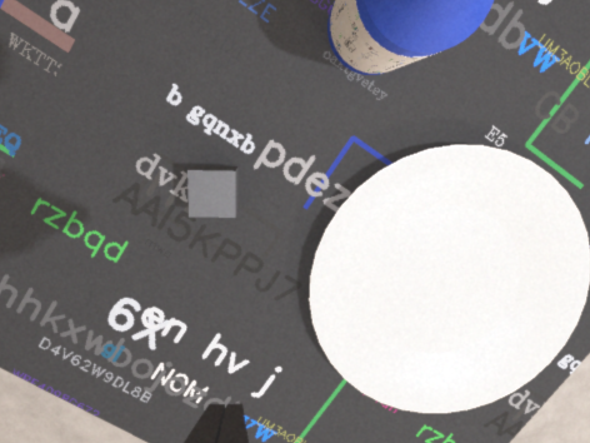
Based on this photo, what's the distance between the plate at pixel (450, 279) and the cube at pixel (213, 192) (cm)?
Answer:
21.3 centimeters
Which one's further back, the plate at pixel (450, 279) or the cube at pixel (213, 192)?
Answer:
the plate
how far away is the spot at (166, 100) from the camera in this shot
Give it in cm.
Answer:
33.7 centimeters
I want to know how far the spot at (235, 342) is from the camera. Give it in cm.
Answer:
38.5 centimeters
